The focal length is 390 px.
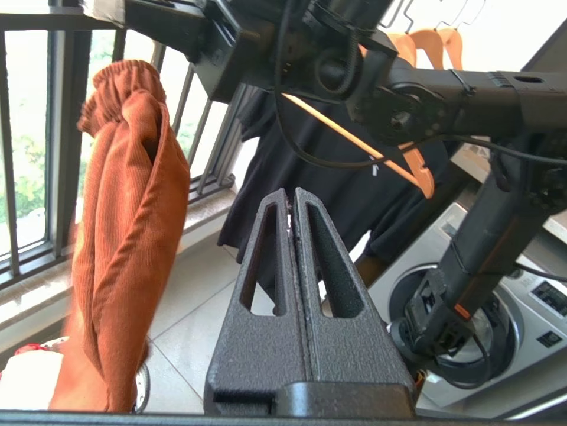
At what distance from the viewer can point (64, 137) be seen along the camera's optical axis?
2.775 ft

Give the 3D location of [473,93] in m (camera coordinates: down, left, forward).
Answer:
(-0.100, -0.159, 0.332)

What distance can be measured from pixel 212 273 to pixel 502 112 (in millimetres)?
1408

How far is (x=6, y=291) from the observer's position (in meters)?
0.95

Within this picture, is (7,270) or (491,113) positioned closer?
(491,113)

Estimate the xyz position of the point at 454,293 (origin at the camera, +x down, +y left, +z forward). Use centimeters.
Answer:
(9.4, -19.9, 45.9)

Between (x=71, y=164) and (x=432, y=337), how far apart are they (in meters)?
0.87

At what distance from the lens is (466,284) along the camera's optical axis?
448mm

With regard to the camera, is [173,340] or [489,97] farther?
[173,340]

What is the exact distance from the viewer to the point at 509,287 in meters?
0.97

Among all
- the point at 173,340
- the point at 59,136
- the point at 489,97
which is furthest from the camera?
the point at 173,340

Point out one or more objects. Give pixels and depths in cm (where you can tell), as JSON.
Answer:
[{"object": "washing machine", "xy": [526, 308], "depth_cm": 94.9}, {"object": "hanging garment", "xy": [125, 236]}]

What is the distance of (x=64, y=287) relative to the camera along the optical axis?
1033 millimetres

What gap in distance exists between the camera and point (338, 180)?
0.89 meters

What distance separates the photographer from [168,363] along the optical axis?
1285 millimetres

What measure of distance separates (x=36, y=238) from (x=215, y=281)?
2.433 ft

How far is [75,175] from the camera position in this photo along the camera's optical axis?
3.080 ft

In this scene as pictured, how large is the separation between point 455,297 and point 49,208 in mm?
968
